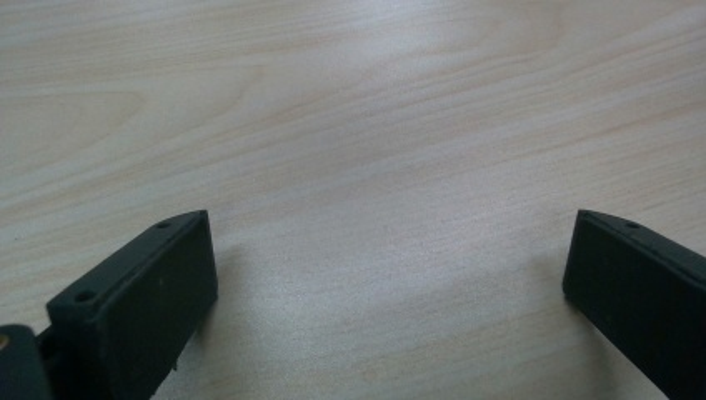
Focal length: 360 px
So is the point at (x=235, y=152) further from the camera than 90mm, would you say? Yes.
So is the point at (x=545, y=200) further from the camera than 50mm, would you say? Yes.
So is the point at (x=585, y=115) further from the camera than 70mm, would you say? Yes.
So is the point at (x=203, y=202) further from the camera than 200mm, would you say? No.
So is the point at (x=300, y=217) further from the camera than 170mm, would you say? No.
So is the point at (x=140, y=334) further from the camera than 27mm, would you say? Yes.
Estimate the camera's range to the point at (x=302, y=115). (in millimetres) 136mm.
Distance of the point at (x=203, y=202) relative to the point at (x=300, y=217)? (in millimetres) 34mm.
